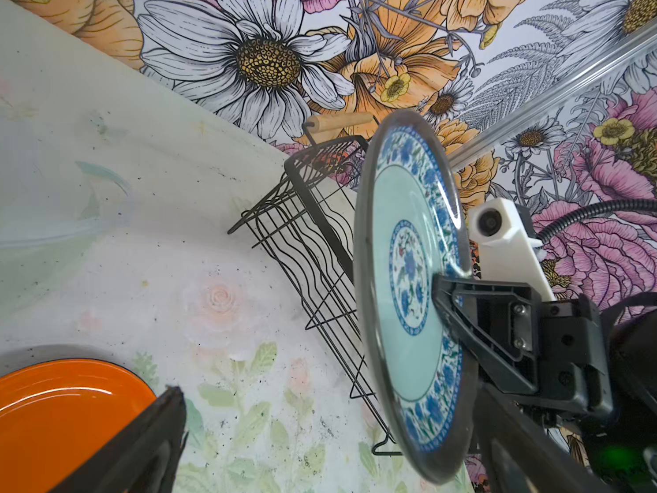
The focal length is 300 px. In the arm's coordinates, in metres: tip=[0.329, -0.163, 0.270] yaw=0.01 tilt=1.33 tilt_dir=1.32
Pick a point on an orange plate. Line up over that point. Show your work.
Orange plate: pixel (8, 442)
Where the gripper would land: (76, 485)
Offset right in the picture ≈ -0.053 m
Offset up in the picture ≈ 0.018 m
Picture right, in the arm's axes = (cos(yaw), sin(yaw)) = (cos(0.01), sin(0.01)) = (1.000, 0.010)
Picture up, in the arm's axes = (-sin(yaw), cos(yaw)) = (-0.010, 1.000)
Move = offset right × picture right + offset up × picture up = -0.053 × (1.000, 0.010) + 0.018 × (-0.010, 1.000) = (-0.053, 0.017) m
New position = tip + move = (0.329, -0.163) + (-0.053, 0.017) = (0.276, -0.146) m
Length of the move = √((-0.053)² + 0.017²) = 0.056 m
Lined up before moving (within 0.02 m)? 0.056 ≥ 0.02, so no
